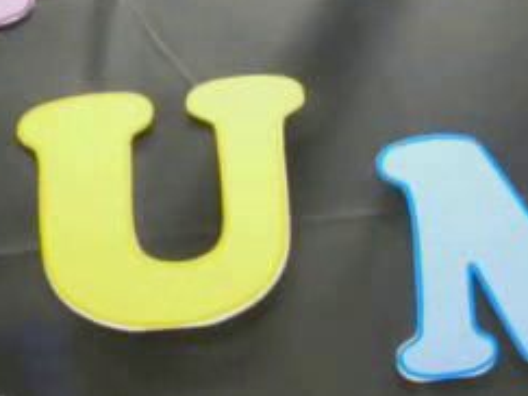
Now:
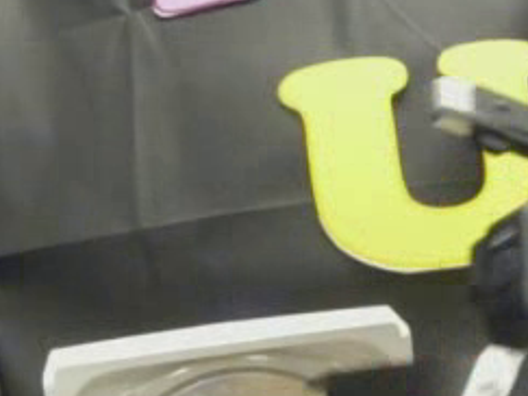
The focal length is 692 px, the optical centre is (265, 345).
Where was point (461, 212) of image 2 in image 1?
[194, 266]
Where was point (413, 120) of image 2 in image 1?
[153, 163]
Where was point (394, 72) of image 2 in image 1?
[139, 110]
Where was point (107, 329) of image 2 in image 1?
out of view
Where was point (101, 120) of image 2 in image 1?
out of view
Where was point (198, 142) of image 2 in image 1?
out of view
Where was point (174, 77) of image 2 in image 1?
out of view
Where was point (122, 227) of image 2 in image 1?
out of view
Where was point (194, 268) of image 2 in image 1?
out of view
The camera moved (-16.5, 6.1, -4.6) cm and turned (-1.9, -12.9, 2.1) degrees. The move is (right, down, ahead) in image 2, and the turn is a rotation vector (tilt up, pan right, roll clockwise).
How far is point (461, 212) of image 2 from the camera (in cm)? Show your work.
Match in image 1: (194, 266)
Lens distortion: too large to triangulate
Estimated depth ≈ 87.6 cm
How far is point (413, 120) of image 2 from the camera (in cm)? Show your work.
Match in image 1: (153, 163)
Lens distortion: too large to triangulate
Estimated depth ≈ 89.4 cm
